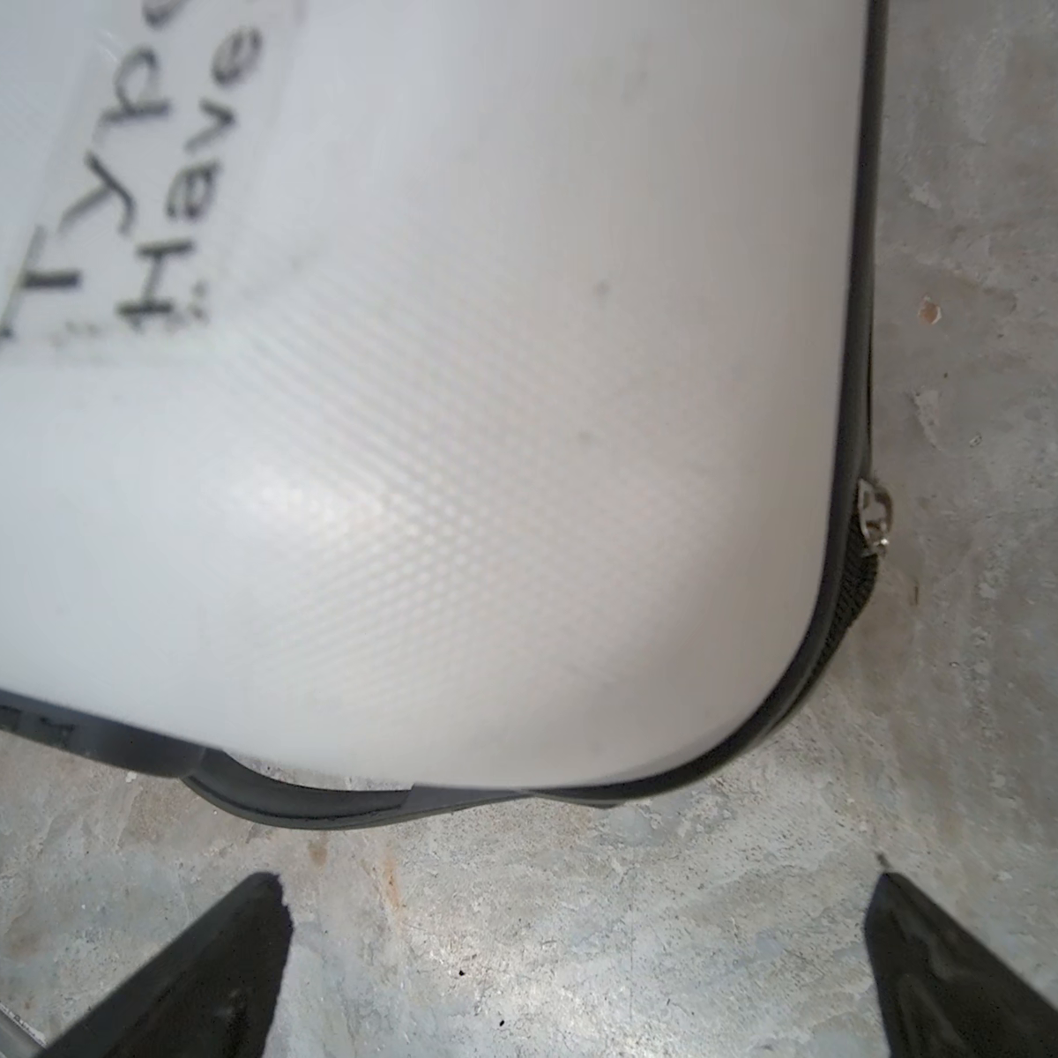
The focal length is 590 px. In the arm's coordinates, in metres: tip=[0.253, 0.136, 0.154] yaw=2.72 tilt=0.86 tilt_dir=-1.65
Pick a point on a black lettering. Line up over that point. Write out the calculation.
Black lettering: at (242, 49)
Going straight down, the gripper lands at: (694, 836)
Gap right in the image ~ -0.005 m
Gap up in the image ~ 0.081 m
Image right, in the arm's axes = (cos(yaw), sin(yaw)) = (cos(2.72), sin(2.72)) = (-0.912, 0.409)
Image up, in the arm's axes = (-sin(yaw), cos(yaw)) = (-0.409, -0.912)
Move = gap right * image right + gap up * image up = -0.005 * (-0.912, 0.409) + 0.081 * (-0.409, -0.912) = (-0.029, -0.076) m
New position = tip + move = (0.253, 0.136) + (-0.029, -0.076) = (0.224, 0.060) m
Length of the move = sqrt((-0.029)**2 + (-0.076)**2) = 0.081 m
Lined up before the move (within 0.02 m)? 0.081 >= 0.02, so no
